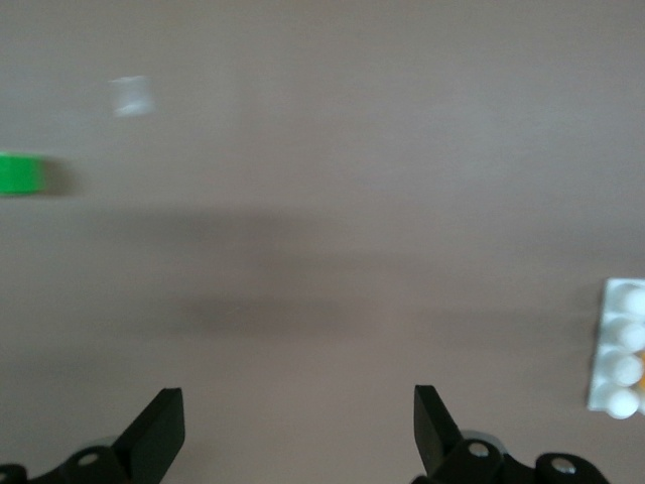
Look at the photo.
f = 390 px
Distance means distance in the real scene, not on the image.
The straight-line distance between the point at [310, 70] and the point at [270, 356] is 25.5 cm.
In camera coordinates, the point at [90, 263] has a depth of 35.2 cm.
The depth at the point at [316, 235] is 34.5 cm.
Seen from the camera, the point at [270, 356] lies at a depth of 36.6 cm.
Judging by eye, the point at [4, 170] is 30.3 cm from the camera.
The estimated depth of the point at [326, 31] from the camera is 31.4 cm.
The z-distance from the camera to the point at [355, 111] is 32.5 cm.
